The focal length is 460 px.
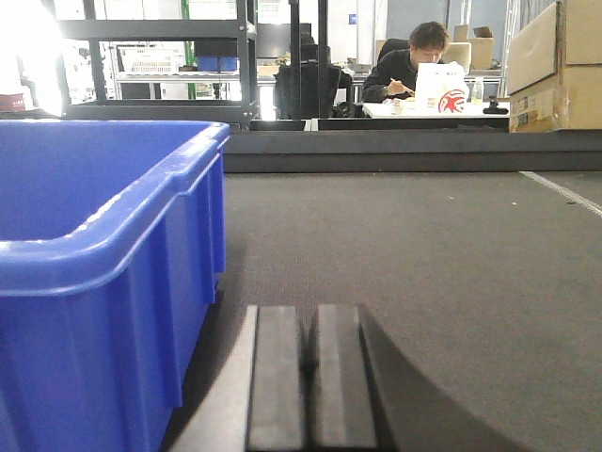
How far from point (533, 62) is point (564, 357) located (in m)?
0.832

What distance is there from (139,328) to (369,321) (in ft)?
0.569

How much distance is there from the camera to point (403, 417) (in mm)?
71

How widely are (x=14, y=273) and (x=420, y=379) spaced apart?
0.516 ft

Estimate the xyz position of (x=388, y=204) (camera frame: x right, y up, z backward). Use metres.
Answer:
(0.149, 0.009, -0.786)

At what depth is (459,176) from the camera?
3.245 feet

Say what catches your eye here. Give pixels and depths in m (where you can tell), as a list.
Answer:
- blue bin [95, 273]: 0.183 m
- conveyor [442, 255]: 0.579 m
- raised dark edge rail [404, 152]: 0.951 m
- person [414, 61]

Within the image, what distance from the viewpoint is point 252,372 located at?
0.286 ft

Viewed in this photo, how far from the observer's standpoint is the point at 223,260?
0.487 meters

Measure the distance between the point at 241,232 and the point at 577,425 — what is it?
0.455 meters

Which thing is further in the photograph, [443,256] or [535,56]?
[535,56]

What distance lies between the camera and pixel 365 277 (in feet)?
1.716

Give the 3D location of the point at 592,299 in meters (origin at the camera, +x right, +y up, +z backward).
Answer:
(0.293, -0.090, -0.472)

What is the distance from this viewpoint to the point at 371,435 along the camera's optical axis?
0.072 meters

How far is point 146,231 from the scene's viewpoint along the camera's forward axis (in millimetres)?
226

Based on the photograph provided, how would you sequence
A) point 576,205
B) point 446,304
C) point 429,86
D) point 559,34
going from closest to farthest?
1. point 446,304
2. point 576,205
3. point 559,34
4. point 429,86

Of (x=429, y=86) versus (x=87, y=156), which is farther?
(x=429, y=86)

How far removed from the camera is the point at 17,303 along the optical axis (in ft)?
0.614
